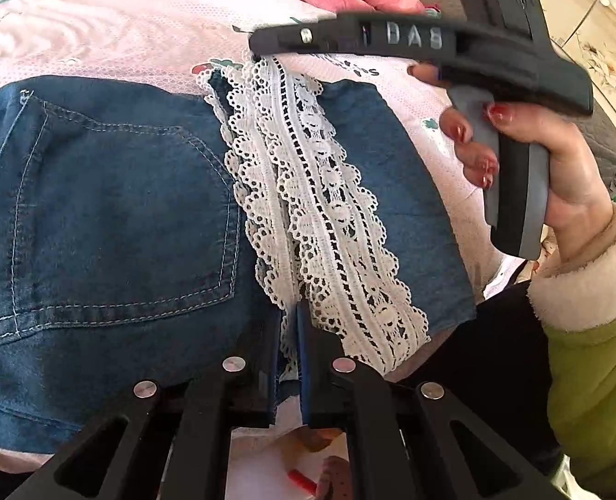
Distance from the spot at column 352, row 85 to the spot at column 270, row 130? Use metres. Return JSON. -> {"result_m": 0.124}
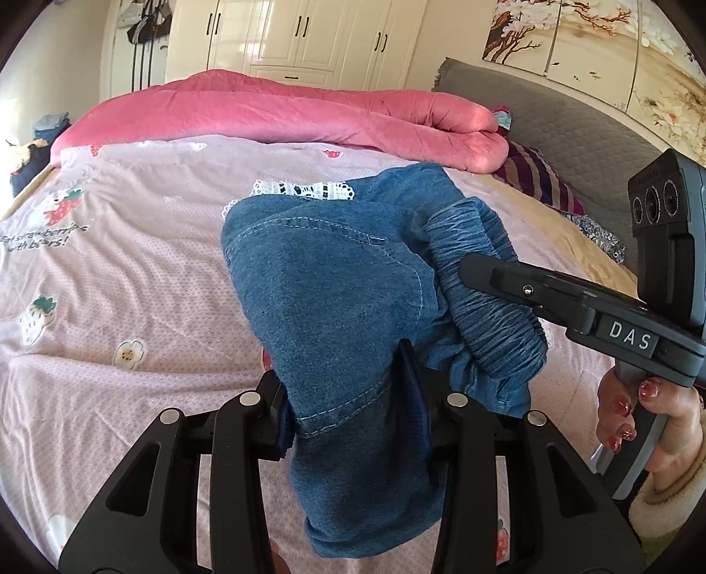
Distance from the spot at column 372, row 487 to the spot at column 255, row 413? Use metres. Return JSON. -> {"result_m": 0.048}
